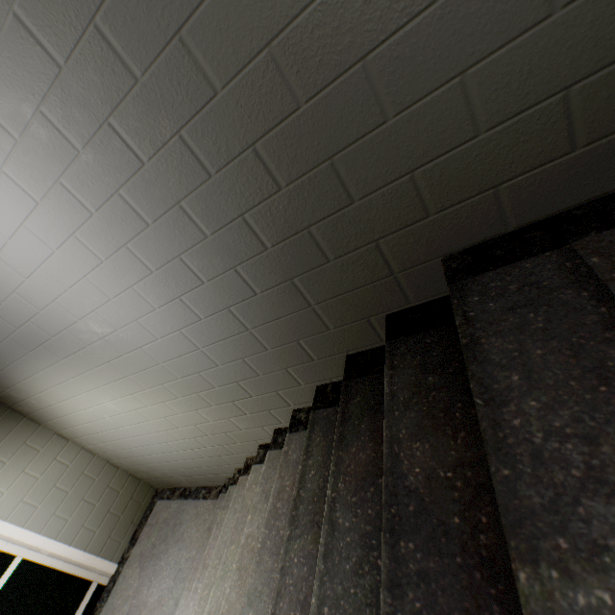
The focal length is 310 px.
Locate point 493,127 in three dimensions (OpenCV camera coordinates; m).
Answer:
(0.52, -0.50, 0.86)

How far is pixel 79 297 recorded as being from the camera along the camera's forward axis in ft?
5.67

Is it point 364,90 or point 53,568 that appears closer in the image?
point 364,90

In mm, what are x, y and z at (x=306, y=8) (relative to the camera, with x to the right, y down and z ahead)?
(-4, -756, 777)

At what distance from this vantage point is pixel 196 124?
1.01 m

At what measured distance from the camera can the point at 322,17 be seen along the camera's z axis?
0.78 meters

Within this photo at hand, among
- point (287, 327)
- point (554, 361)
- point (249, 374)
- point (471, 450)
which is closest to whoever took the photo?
point (554, 361)

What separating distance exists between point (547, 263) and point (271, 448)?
193 centimetres

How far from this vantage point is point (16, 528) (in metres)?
2.87

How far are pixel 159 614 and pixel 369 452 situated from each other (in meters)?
3.08

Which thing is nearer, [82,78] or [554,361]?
[554,361]

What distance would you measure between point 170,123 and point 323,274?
755 millimetres

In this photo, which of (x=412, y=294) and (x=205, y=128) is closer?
(x=205, y=128)

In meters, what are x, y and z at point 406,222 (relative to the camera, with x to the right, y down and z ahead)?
(0.35, -0.30, 1.08)

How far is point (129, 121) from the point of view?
1046 millimetres

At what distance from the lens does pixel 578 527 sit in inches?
18.2

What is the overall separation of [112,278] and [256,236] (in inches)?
34.0

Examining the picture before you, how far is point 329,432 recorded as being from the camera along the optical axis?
1.52 metres

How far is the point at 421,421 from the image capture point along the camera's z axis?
91 centimetres

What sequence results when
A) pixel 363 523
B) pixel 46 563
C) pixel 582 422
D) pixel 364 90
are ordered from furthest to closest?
pixel 46 563 > pixel 363 523 > pixel 364 90 > pixel 582 422

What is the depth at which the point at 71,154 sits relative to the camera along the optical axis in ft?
3.83

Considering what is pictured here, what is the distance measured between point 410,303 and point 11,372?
3.22 meters

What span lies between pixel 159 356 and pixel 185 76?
1553 mm
